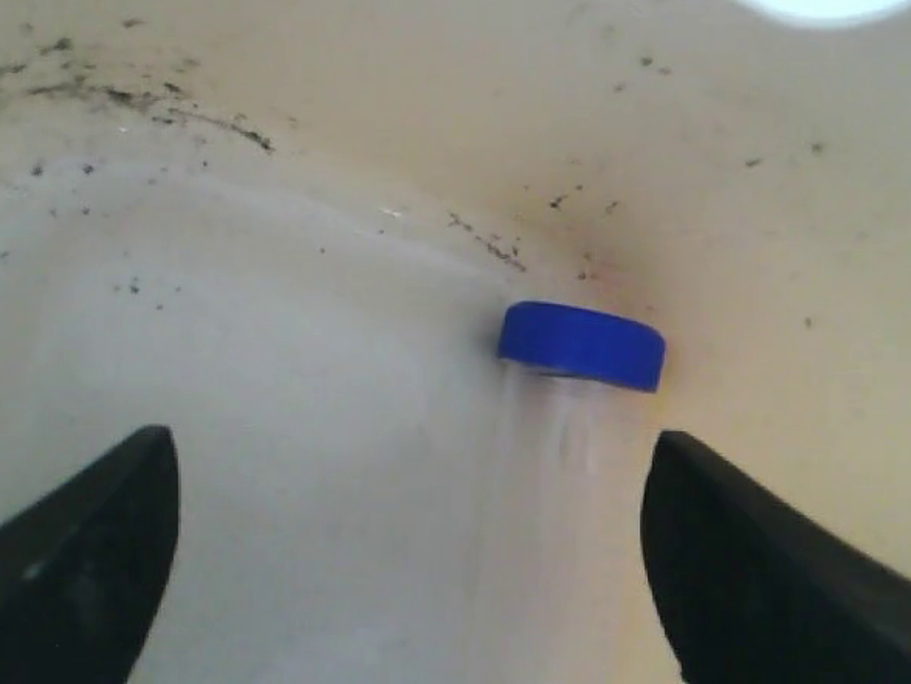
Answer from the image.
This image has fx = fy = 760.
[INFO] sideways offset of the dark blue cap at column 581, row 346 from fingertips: 3.3 cm right
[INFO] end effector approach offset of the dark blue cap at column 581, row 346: 3.8 cm
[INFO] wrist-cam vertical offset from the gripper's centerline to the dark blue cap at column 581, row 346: 0.5 cm up
